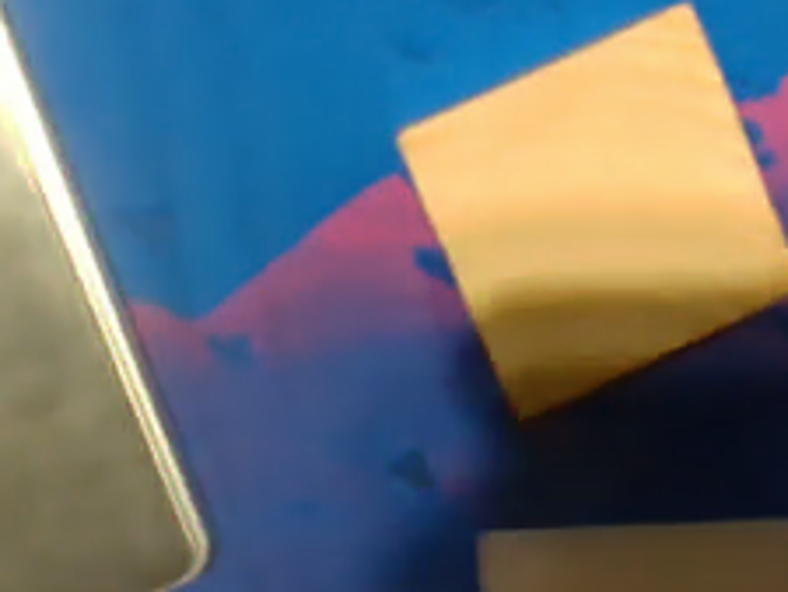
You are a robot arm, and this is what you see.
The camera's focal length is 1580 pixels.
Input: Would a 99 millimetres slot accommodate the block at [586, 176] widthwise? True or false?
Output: true
